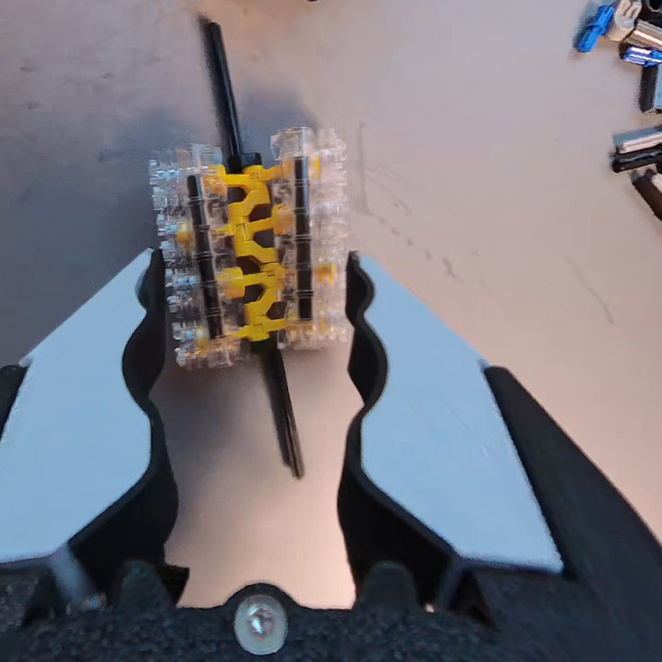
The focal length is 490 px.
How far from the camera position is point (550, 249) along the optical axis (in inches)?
7.36

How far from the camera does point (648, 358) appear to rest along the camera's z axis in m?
0.20

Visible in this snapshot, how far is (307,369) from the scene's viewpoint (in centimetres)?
16.9

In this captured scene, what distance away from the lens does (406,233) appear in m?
0.17

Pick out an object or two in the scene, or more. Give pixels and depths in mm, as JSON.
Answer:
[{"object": "black axle", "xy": [225, 101], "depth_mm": 156}]

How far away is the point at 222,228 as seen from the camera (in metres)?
0.14

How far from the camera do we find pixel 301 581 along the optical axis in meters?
0.17

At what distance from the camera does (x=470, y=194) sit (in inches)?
7.07

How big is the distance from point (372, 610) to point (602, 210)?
17.8 centimetres

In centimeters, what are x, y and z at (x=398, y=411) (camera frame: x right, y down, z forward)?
(1.0, 1.3, 8.7)

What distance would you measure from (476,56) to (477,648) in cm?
18.2

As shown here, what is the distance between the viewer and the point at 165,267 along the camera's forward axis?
0.14 m

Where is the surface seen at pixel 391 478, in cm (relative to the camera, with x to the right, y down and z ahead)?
(0.8, 2.1, 7.5)
